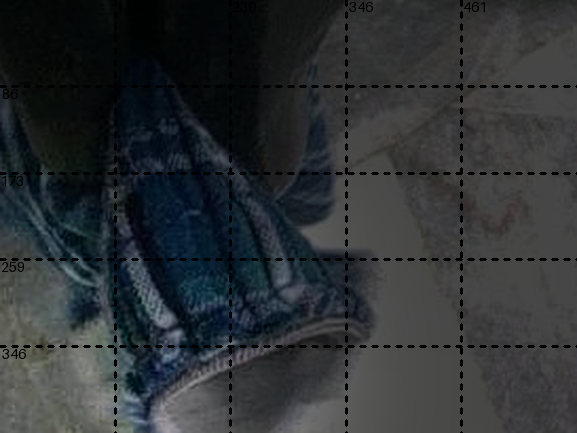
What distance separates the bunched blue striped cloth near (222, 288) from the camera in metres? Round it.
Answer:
0.07 m.
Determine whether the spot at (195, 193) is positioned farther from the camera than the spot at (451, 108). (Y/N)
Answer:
N.
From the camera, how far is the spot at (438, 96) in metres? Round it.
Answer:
0.66 m.
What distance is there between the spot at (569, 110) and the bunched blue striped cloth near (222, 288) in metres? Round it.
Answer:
0.65 m.
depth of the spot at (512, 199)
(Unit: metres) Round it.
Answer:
0.67 m.
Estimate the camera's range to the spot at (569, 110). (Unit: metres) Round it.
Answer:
0.68 m.
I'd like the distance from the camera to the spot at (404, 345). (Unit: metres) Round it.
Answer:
0.66 m.
